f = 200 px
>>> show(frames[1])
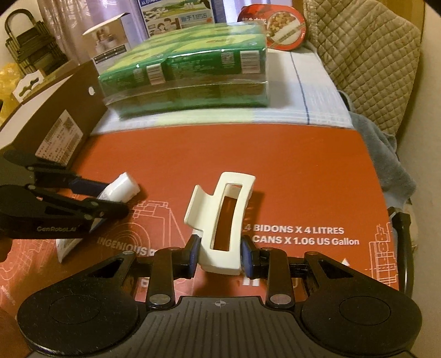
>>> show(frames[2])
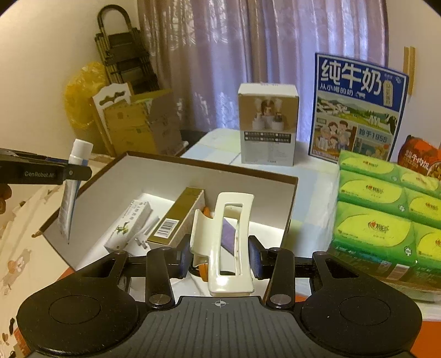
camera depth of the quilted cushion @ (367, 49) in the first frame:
384 millimeters
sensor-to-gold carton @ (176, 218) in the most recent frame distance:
301 millimeters
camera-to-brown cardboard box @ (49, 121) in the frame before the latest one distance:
227 millimeters
